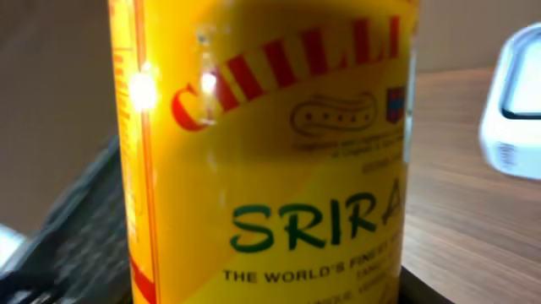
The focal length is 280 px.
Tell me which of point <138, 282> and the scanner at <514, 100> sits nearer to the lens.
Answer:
Point <138, 282>.
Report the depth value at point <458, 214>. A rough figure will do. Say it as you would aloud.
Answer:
Twenty-eight centimetres.
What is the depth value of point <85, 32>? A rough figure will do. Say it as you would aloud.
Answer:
Seventy-eight centimetres.
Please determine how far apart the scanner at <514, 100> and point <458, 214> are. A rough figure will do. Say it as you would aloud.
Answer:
Twelve centimetres.
